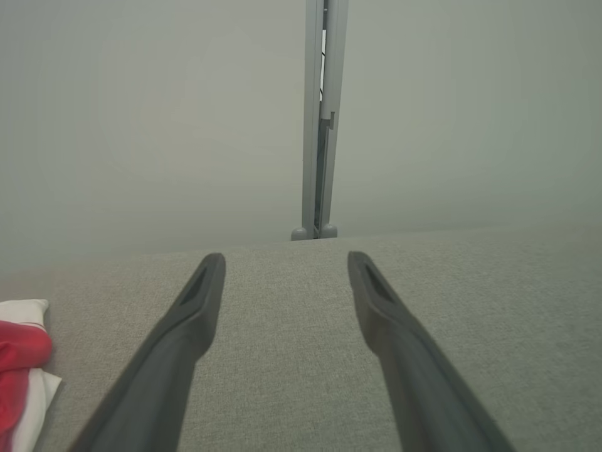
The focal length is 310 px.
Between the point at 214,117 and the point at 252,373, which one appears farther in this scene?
the point at 214,117

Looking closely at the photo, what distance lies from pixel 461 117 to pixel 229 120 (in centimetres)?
49.6

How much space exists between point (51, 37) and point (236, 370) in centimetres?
62.3

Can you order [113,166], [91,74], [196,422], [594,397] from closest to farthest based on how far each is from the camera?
[196,422]
[594,397]
[91,74]
[113,166]

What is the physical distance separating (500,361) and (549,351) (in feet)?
0.172

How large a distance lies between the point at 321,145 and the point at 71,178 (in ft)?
1.714

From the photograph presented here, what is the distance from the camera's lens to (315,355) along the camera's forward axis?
0.846 ft

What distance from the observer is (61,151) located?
22.87 inches

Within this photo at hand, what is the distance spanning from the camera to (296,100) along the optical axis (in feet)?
2.021

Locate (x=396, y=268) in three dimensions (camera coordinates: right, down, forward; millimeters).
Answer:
(118, 53, 383)

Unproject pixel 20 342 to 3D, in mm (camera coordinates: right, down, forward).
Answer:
(-210, 87, 212)

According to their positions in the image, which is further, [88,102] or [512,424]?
[88,102]

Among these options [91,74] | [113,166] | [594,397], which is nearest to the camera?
[594,397]

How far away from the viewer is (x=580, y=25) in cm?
62.5

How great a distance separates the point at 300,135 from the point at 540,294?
48.7 centimetres

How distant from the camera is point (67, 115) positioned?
0.556 m

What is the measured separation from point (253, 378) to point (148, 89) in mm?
549

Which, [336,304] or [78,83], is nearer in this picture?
[336,304]

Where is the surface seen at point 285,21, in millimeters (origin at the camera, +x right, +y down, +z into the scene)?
(-28, -362, 552)

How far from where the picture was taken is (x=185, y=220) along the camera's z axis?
2.268 feet

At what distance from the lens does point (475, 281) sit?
356mm

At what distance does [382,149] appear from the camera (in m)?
0.699

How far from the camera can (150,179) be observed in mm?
636
